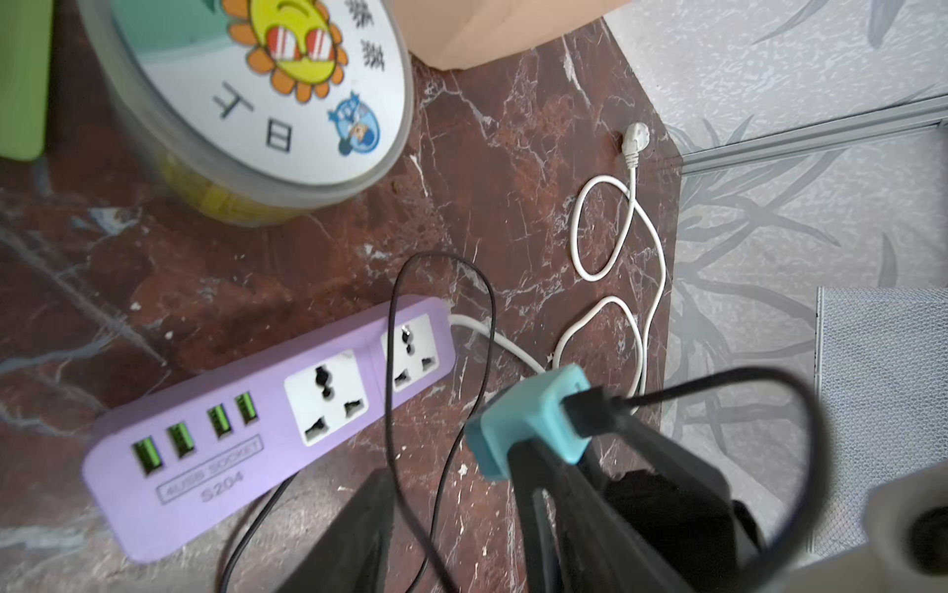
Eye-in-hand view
1. How far must the end effector move forward until its tips are level with the long purple power strip?
Approximately 4.4 centimetres
2. How far in front of the end effector tip, along its axis, is the teal charger plug?
Approximately 2.7 centimetres
3. Relative to the hand, does the teal charger plug fall on the left or right?
Right
4. Is the long purple power strip on the gripper's line, within 5 centimetres? (yes/no)
No
